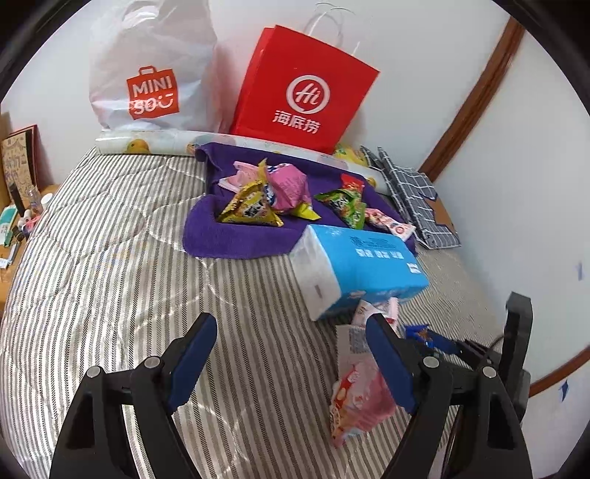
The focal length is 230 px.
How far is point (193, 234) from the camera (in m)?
0.208
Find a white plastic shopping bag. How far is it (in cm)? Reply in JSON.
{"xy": [140, 90], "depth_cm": 22.8}
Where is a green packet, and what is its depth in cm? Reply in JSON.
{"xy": [345, 202], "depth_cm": 33.7}
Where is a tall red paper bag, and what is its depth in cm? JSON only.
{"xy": [304, 88], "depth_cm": 34.3}
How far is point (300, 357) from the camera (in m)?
0.189
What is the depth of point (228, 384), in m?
0.151
